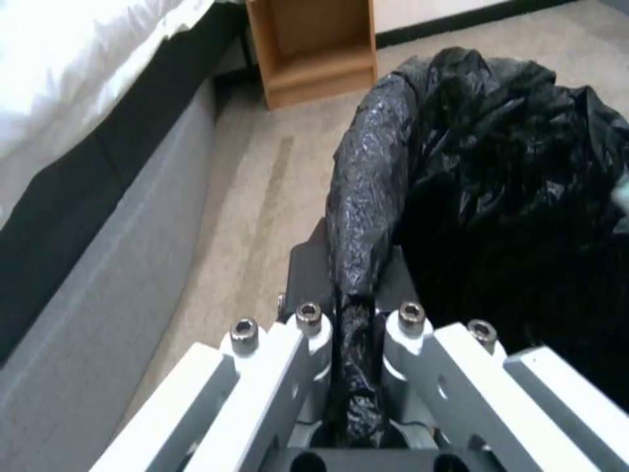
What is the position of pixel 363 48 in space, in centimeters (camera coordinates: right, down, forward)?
(17.3, -50.5, 113.4)

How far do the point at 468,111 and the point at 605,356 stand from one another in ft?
0.506

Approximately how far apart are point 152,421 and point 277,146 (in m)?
0.927

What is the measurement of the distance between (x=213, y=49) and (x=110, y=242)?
643mm

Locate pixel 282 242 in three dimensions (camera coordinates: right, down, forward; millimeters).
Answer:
(-70, 8, 683)

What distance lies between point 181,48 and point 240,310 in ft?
1.641

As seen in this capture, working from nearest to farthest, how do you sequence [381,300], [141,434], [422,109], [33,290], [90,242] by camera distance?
1. [141,434]
2. [381,300]
3. [422,109]
4. [33,290]
5. [90,242]

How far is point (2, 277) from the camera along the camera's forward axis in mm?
342

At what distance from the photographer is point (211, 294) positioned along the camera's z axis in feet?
2.057

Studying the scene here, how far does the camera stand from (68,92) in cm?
37.5

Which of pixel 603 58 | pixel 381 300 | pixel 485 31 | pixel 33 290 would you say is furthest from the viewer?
pixel 485 31

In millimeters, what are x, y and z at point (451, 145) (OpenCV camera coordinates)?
(70, -35, 162)

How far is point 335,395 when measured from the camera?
9.3 centimetres

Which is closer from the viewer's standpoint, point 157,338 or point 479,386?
point 479,386

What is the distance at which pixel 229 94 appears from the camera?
134.6 cm

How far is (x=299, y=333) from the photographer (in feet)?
0.273

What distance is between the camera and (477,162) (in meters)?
0.170

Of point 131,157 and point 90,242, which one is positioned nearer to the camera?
point 90,242

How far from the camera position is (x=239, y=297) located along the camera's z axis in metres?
0.607

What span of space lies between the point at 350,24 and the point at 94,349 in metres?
1.190

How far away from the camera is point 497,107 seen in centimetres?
16.2

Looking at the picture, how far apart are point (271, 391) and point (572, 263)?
21.4 cm

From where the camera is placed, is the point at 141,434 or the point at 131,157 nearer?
the point at 141,434
